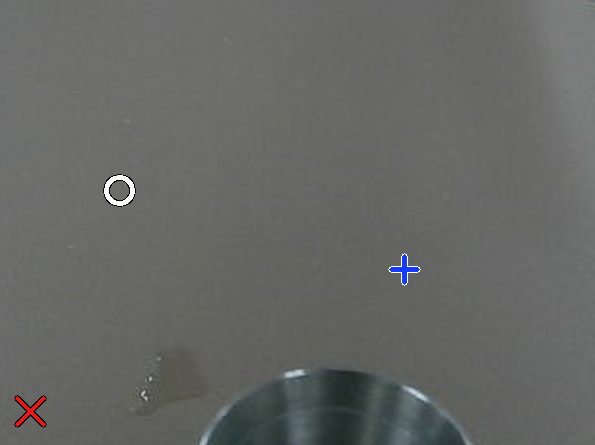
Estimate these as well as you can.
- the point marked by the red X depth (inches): 12
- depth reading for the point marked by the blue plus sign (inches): 14
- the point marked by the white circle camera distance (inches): 15
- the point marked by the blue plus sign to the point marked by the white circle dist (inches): 5
